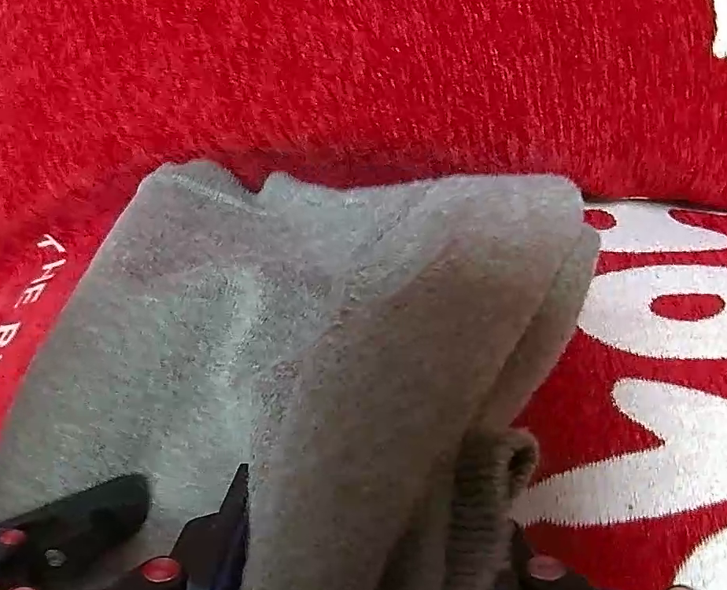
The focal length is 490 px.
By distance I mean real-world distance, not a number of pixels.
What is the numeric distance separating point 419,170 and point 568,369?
11.9 cm

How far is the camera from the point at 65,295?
1.034 feet

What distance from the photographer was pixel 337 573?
7.7cm

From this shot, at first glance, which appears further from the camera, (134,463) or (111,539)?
(134,463)

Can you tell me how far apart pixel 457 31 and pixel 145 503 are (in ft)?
0.703

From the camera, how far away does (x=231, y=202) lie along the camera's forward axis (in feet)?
0.734

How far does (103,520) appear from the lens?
0.363 feet

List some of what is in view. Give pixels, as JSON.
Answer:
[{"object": "grey cloth", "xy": [298, 323]}]

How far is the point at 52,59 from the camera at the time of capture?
22.1 centimetres

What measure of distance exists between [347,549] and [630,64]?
0.216m

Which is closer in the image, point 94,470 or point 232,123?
point 94,470

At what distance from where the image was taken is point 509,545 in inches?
3.17

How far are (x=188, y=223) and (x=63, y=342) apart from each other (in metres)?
0.078

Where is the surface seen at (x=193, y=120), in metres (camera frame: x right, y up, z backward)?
(-0.087, 0.093, -0.231)

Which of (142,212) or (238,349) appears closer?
(238,349)

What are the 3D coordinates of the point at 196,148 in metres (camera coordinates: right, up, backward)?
(-0.089, 0.081, -0.243)

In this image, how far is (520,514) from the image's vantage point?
0.144m

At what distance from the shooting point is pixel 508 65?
18.9cm
